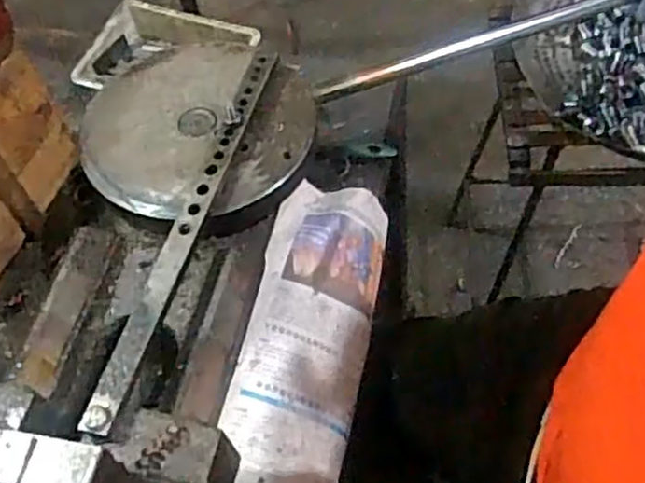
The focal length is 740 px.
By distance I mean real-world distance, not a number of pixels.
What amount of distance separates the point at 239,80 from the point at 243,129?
61mm

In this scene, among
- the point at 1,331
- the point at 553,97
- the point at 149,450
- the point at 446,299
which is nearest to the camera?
the point at 149,450

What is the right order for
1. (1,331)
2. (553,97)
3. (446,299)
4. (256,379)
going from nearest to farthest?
(256,379), (1,331), (553,97), (446,299)

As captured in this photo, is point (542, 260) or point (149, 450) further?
point (542, 260)

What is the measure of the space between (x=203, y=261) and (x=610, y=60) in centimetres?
52.1

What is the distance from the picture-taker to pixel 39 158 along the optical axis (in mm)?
736

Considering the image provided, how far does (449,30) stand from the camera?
1.953 m

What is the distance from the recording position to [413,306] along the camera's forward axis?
4.828 ft

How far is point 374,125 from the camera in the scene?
2.531 feet

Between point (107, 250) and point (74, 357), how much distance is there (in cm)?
8.4

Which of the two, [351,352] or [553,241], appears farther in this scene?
[553,241]

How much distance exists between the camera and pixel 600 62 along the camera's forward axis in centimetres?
81.3

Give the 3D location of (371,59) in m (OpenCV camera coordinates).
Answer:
(0.130, -0.487, 1.950)

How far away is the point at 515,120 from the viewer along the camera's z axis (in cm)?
85.8

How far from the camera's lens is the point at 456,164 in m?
1.603

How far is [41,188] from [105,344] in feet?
0.830

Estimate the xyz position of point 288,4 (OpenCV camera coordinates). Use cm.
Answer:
(-9.1, -64.8, 200.0)

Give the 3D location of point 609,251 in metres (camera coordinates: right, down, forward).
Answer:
(0.595, 0.020, 1.499)

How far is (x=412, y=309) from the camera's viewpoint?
1.468m

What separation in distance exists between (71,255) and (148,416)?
0.509 ft

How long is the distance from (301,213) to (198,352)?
0.216m

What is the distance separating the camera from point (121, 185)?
0.577m

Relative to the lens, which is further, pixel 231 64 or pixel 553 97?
pixel 553 97
